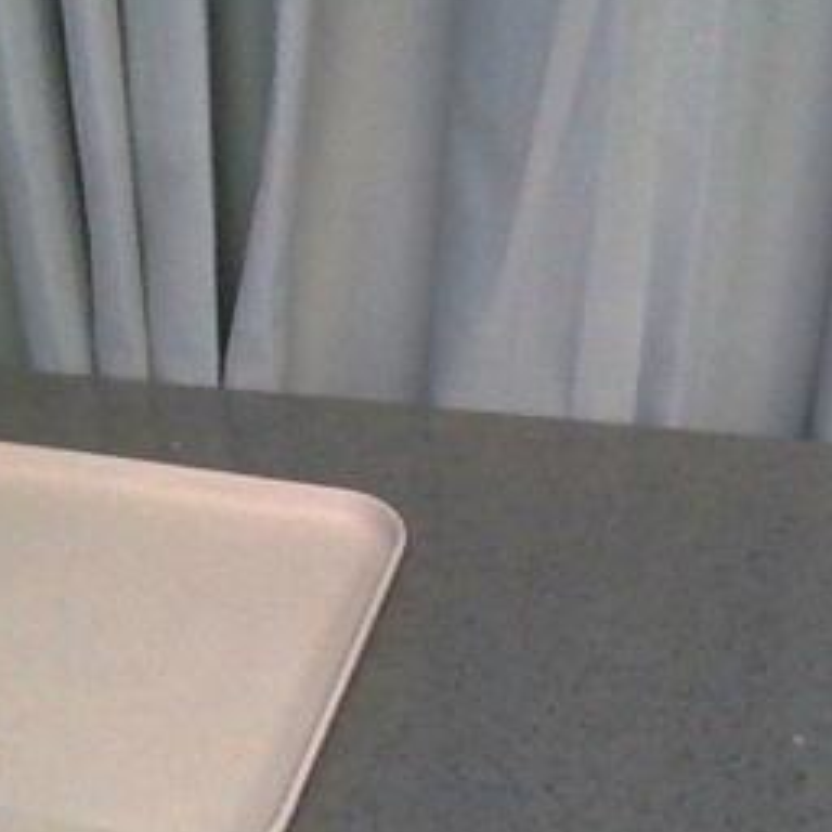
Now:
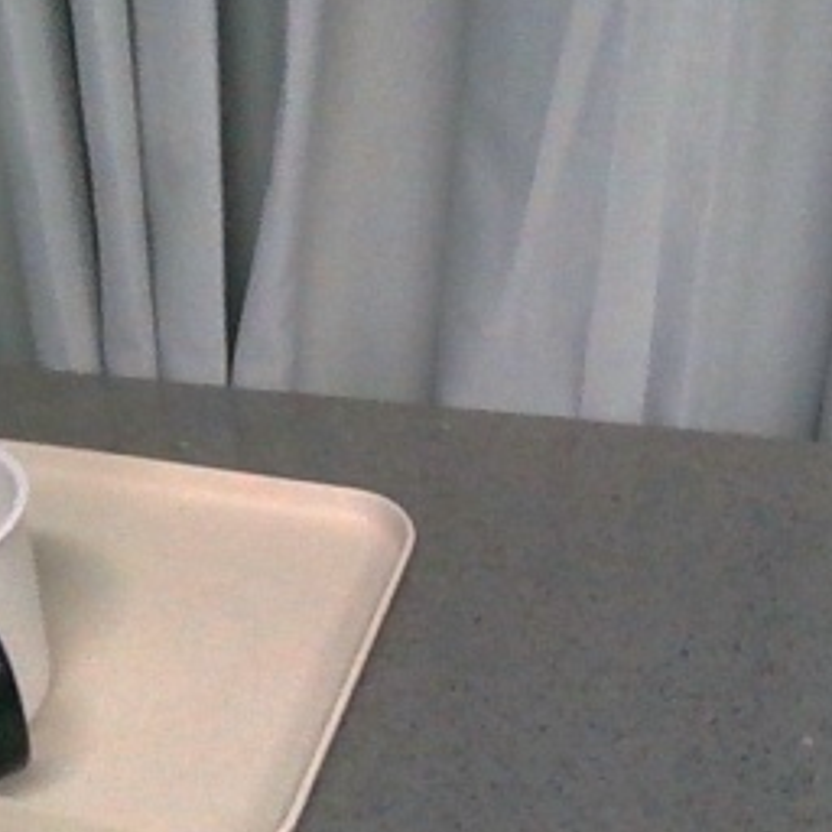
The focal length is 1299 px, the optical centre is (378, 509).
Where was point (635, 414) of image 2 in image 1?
[626, 413]
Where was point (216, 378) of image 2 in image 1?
[208, 379]
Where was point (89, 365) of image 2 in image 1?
[81, 366]
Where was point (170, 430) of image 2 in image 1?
[162, 432]
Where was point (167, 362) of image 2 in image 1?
[159, 363]
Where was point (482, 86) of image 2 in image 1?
[472, 86]
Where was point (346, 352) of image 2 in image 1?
[338, 353]
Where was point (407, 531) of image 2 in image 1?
[399, 531]
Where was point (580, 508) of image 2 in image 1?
[572, 508]
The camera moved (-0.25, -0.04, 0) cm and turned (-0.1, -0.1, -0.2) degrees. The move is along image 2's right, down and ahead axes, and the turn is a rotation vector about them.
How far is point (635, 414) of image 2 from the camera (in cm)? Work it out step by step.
In image 1: (626, 413)
Lens distortion: small
With the camera's turn undone = (626, 413) rotated by (0.1, 0.1, 0.2) degrees = (629, 412)
Shift in x = 629 - 635 = -6 px, too small to triangulate
Depth ≈ 64.6 cm
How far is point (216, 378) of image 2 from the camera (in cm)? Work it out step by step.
In image 1: (208, 379)
Lens distortion: small
With the camera's turn undone = (208, 379) rotated by (0.1, 0.1, 0.2) degrees = (211, 376)
Shift in x = 211 - 216 = -5 px, too small to triangulate
Depth ≈ 69.5 cm
